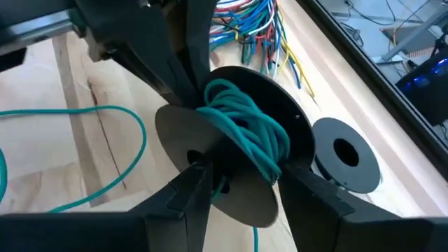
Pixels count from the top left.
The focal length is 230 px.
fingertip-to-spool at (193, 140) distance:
2.8 cm
